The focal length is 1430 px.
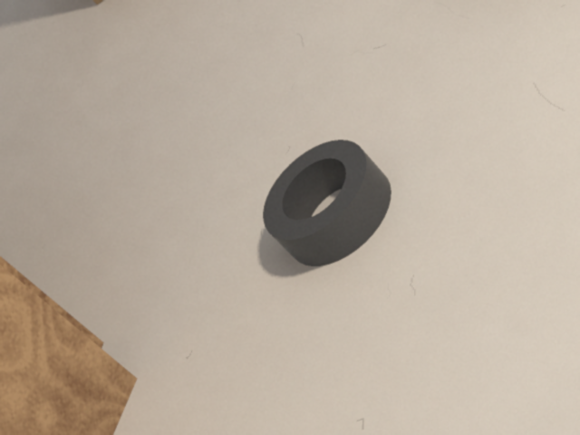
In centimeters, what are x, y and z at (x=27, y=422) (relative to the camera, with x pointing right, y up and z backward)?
(-10.4, -8.2, -56.9)

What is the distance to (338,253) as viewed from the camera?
1.908 ft

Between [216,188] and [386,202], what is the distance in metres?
0.114

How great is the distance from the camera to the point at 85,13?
88.0 centimetres

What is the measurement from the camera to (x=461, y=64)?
24.29 inches

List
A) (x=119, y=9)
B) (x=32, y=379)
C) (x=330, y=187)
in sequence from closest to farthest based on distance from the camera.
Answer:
1. (x=32, y=379)
2. (x=330, y=187)
3. (x=119, y=9)

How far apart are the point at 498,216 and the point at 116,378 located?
0.590 ft

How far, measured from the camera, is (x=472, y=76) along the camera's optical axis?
607 mm

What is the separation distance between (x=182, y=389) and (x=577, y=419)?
0.191 m

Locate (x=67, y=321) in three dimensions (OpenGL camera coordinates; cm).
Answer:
(-9.2, -4.3, -59.1)

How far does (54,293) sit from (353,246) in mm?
187

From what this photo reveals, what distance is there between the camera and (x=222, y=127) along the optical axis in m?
0.702

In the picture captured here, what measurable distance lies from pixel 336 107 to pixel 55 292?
0.551 ft

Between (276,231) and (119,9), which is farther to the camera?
(119,9)

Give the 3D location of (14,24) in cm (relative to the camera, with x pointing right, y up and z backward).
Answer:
(-18.0, 12.7, -93.6)

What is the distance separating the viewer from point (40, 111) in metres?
0.833

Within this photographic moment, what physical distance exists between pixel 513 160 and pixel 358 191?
6.3 cm

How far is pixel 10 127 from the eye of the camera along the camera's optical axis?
0.844m

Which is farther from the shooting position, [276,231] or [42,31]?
[42,31]

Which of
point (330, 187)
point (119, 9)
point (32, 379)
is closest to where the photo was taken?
point (32, 379)

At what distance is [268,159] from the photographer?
0.661m

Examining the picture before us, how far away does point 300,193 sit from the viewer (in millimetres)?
609
